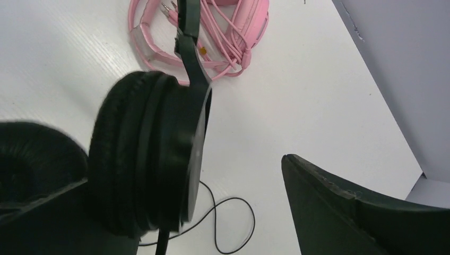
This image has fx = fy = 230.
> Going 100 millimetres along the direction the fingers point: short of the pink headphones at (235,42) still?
Yes.
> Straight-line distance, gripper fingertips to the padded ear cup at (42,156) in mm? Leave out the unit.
92
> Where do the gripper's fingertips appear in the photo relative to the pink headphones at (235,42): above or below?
Below.
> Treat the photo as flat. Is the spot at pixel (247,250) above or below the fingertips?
Below.
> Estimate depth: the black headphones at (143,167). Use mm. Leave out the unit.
74
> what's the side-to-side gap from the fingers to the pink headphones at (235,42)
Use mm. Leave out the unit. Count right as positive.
+19
